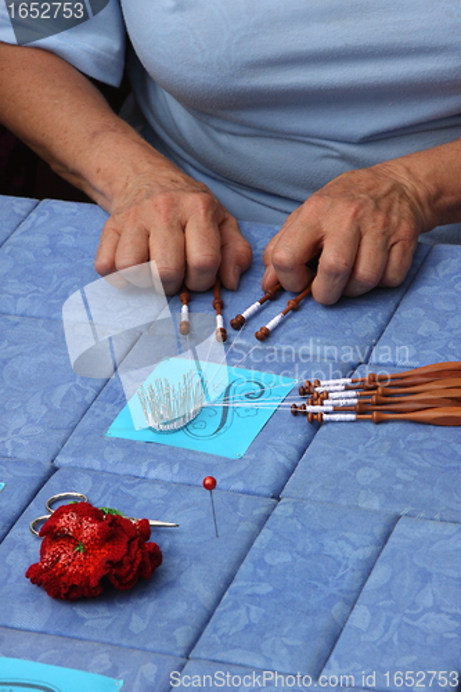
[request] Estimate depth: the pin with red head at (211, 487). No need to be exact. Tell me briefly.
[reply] Looks like 677mm.
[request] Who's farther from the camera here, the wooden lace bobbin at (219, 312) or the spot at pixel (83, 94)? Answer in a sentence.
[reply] The spot at pixel (83, 94), it's more distant.
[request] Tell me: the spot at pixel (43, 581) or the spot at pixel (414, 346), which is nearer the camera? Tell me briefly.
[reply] The spot at pixel (43, 581).
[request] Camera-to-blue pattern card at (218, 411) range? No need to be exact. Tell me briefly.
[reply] About 768mm from the camera.
